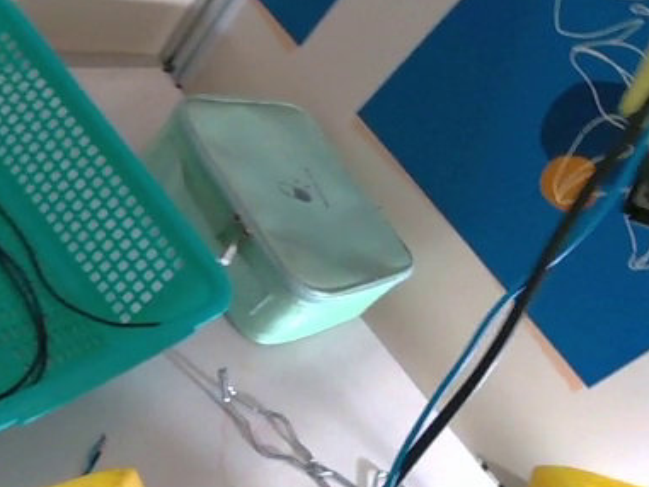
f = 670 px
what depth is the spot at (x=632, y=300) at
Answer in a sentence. The spot at (x=632, y=300) is at a depth of 0.701 m.
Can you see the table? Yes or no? Yes.
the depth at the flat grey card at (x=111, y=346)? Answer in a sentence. I'd need a view that shows the flat grey card, and this one doesn't.
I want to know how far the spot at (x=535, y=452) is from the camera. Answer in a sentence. The spot at (x=535, y=452) has a depth from the camera of 0.790 m.
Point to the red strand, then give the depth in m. I'd need a view that shows the red strand, and this one doesn't.
